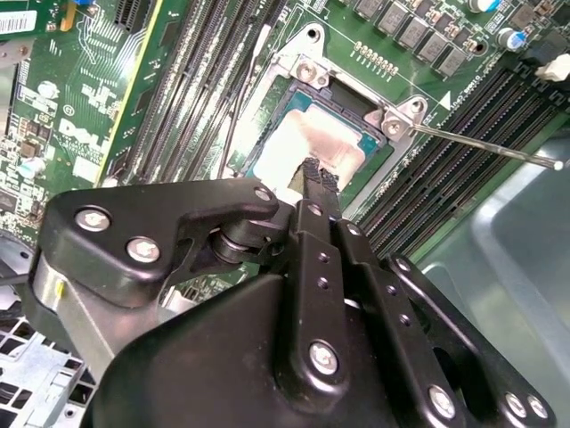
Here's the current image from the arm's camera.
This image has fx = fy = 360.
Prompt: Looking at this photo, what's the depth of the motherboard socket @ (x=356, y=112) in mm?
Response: 160 mm

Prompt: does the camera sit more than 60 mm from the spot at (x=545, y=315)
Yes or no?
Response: yes

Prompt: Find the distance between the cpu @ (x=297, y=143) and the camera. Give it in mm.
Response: 163 mm

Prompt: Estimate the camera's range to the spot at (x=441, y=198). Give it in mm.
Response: 180 mm

